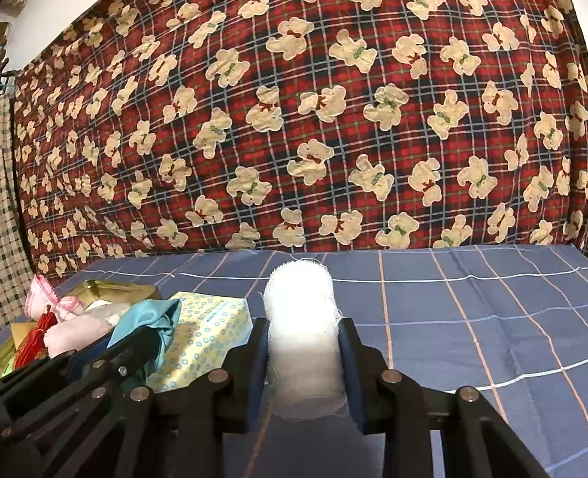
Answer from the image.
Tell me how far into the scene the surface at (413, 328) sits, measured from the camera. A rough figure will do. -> ~23 cm
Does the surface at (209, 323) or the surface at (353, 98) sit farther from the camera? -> the surface at (353, 98)
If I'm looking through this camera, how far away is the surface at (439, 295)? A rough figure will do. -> ~28 cm
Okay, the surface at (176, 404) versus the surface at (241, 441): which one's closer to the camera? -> the surface at (176, 404)
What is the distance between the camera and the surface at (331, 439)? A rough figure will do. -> ~14 cm
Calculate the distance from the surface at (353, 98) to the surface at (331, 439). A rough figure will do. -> ~41 cm
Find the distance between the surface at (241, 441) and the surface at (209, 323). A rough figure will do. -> ~10 cm
